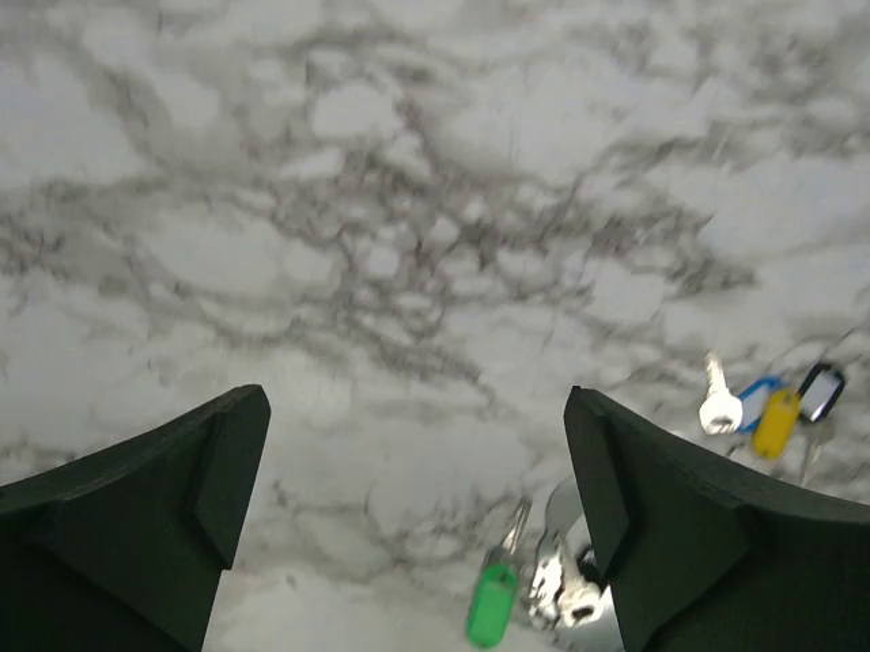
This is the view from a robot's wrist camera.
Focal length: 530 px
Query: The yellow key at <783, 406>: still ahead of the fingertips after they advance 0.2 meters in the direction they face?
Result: Nope.
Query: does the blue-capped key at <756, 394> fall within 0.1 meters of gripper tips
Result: Nope.
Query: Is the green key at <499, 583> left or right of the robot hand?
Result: right
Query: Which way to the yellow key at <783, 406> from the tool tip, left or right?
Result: right
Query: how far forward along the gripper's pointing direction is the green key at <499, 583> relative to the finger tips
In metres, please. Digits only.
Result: 0.005
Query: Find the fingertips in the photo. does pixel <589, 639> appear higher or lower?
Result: Lower.
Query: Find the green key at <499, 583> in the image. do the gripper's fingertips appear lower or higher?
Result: Higher.
